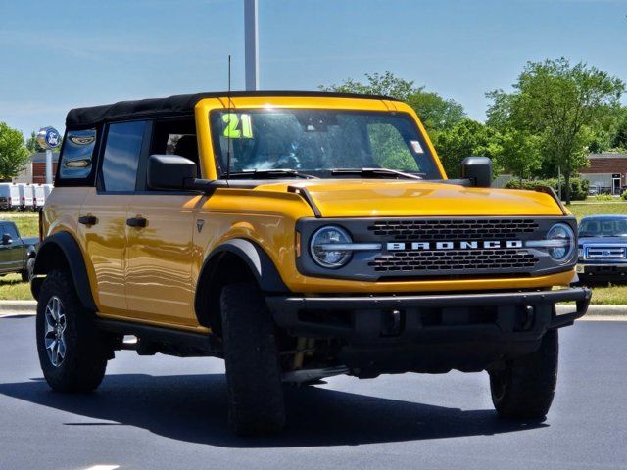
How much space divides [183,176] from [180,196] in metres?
0.42

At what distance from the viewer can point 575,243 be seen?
8.29 metres

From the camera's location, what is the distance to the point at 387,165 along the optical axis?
932 centimetres

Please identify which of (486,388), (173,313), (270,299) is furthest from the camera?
(486,388)

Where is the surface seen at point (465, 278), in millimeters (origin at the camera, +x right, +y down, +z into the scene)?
(894, 256, 7785)

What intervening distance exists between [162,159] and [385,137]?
6.38ft

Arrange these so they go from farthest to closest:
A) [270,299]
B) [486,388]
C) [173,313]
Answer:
[486,388] → [173,313] → [270,299]

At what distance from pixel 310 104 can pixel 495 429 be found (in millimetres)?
2651

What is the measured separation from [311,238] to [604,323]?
36.5 feet

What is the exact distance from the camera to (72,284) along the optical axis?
10336 millimetres

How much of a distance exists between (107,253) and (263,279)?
8.10 feet

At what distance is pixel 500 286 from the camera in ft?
25.8

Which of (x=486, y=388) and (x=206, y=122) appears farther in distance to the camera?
(x=486, y=388)

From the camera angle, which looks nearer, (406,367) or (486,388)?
(406,367)

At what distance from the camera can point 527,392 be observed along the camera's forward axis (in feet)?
28.1

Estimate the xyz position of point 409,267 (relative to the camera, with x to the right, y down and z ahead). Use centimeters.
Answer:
(55, 19, 762)

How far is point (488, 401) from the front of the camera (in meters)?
9.87

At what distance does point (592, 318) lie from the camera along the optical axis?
18734mm

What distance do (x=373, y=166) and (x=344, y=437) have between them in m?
2.05

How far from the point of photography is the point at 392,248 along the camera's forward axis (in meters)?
7.57

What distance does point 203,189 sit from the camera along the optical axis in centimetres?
859

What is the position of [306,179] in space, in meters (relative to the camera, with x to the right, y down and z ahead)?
(-0.05, -0.36, 8.68)
